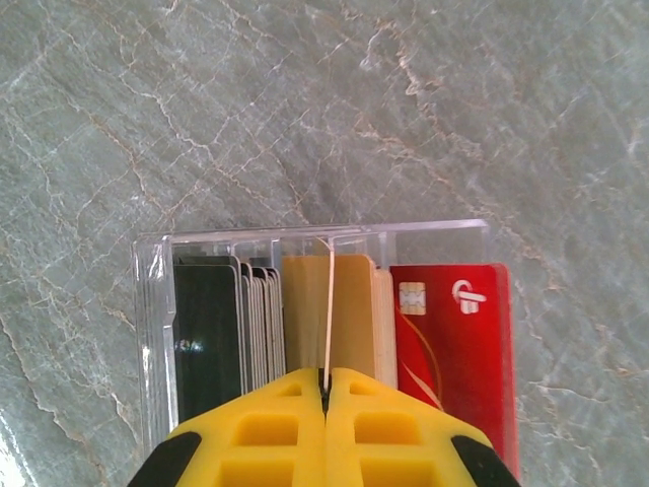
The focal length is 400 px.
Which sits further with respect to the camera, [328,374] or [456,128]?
[456,128]

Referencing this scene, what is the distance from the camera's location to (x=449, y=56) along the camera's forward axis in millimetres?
196

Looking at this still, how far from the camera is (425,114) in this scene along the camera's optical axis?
192 millimetres

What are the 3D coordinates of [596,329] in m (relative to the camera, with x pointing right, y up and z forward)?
(0.152, -0.047, 0.217)

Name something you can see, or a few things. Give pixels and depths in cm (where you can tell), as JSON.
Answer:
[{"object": "box", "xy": [304, 235]}, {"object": "table", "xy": [304, 102], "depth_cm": 17.8}]

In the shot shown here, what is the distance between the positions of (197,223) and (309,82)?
8.0cm

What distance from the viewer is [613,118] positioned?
22.1cm

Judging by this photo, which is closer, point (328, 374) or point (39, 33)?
point (328, 374)

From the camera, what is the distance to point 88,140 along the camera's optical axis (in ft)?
0.512

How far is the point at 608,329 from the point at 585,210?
0.221 feet

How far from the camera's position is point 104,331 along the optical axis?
0.516 ft

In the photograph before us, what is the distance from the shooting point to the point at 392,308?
0.412 feet

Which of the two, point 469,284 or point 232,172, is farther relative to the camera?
point 232,172

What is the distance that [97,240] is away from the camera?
6.17 inches

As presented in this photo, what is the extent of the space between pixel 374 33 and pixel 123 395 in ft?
0.632

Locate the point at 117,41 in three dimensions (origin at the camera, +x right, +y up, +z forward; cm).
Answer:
(-8.1, 8.2, 15.9)

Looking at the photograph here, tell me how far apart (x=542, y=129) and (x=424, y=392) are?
0.158 m

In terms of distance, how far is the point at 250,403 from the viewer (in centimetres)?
7.4
